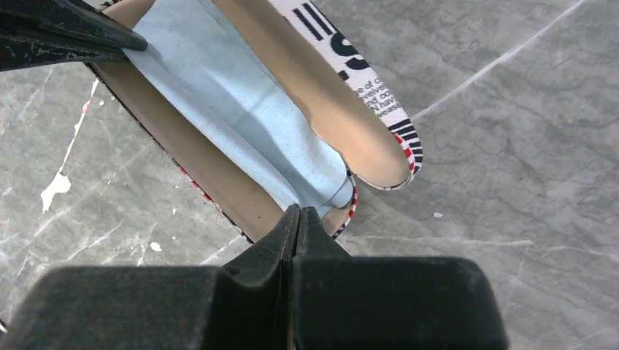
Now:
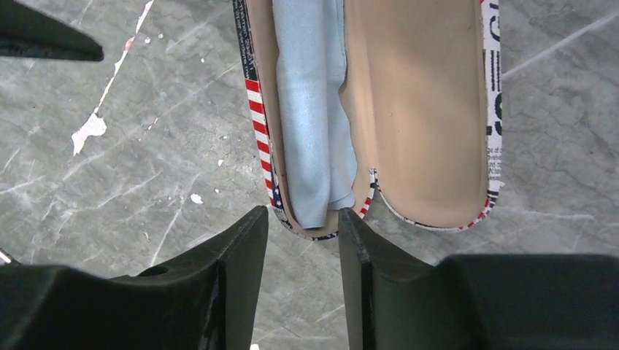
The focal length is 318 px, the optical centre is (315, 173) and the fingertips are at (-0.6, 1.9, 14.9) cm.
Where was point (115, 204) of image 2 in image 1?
[83, 256]
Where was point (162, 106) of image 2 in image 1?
[119, 162]
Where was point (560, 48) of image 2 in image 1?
[475, 81]
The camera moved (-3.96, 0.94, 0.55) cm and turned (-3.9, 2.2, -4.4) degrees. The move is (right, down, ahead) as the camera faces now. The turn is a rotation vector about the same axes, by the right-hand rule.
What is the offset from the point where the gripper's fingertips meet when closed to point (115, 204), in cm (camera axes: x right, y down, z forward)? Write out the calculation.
Same point in image 1: (83, 256)
Lens distortion: small
Corrected for the turn = (83, 256) rotated by (3.9, -2.2, 4.4) degrees = (62, 217)
Disparity in x = 62 − 115 = -53 px
Pixels from centre = 62 − 315 = -253 px
Depth = (focal length × move right − pixels from centre × move ahead) / disparity = (318 × (-3.96) − (-253) × 0.55) / (-53) = (-1259.28 − (-139.15)) / (-53) = -1120.13 / (-53) = 21.1 cm
Right of the camera = (x − centre x) × depth / focal length = (115 − 315) × 21.1 / 318 = -13.3 cm
Down from the camera = (y − centre y) × depth / focal length = (204 − 173) × 21.1 / 318 = 2.1 cm
From the fingertips = (right, down, depth) − fingertips = (-13.3, 2.1, 21.1) − (-0.6, 1.9, 14.9) = (-12.7, 0.2, 6.2) cm
Between the fingers? no
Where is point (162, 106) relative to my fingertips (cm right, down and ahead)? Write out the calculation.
Same point in image 1: (119, 162)
Lens distortion: small
Corrected for the turn = (119, 162) rotated by (3.9, -2.2, 4.4) degrees = (103, 124)
Disparity in x = 103 − 162 = -59 px
Pixels from centre = 103 − 315 = -212 px
Depth = (focal length × move right − pixels from centre × move ahead) / disparity = (318 × (-3.96) − (-212) × 0.55) / (-59) = (-1259.28 − (-116.6)) / (-59) = -1142.68 / (-59) = 19.4 cm
Right of the camera = (x − centre x) × depth / focal length = (162 − 315) × 19.4 / 318 = -9.3 cm
Down from the camera = (y − centre y) × depth / focal length = (106 − 173) × 19.4 / 318 = -4.1 cm
From the fingertips = (right, down, depth) − fingertips = (-9.3, -4.1, 19.4) − (-0.6, 1.9, 14.9) = (-8.7, -6.0, 4.5) cm
Between the fingers? no
